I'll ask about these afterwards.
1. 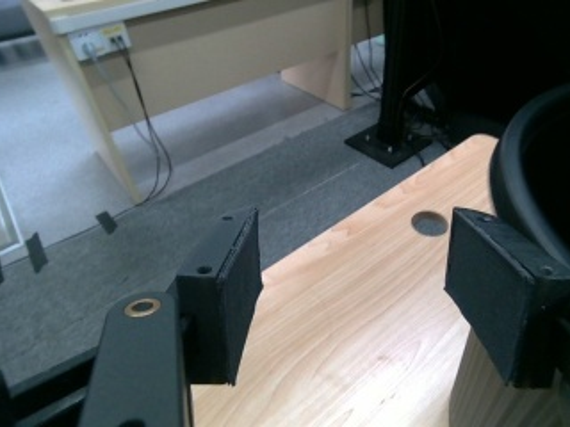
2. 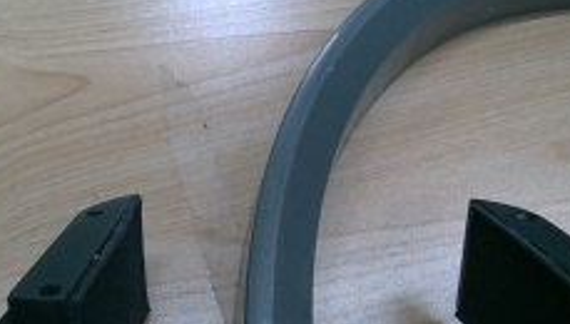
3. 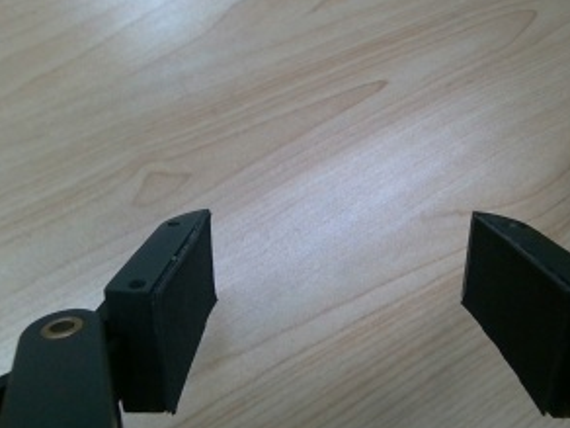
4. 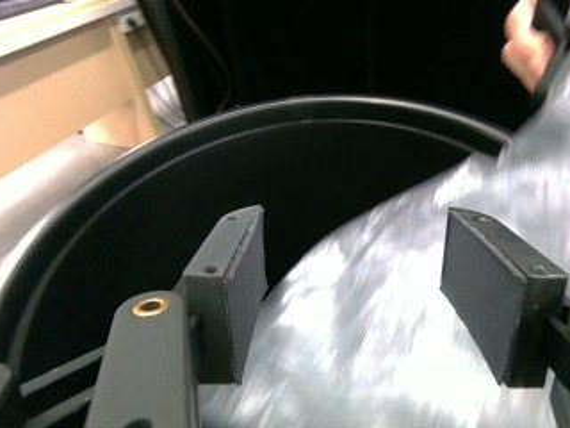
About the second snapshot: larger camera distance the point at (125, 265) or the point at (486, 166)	the point at (486, 166)
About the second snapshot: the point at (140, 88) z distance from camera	0.14 metres
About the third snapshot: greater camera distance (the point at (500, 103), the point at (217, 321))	the point at (500, 103)
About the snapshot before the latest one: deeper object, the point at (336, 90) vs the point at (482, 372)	the point at (336, 90)
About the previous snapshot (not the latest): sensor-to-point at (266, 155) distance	0.16 metres
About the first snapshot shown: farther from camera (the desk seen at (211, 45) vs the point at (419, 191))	the desk seen at (211, 45)
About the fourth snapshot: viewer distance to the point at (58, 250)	0.19 metres
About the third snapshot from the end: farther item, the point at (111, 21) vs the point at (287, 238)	the point at (111, 21)
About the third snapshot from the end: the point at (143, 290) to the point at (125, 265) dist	0.02 metres
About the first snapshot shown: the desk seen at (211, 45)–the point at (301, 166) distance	0.61 metres
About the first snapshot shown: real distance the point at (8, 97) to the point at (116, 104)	1.74 metres
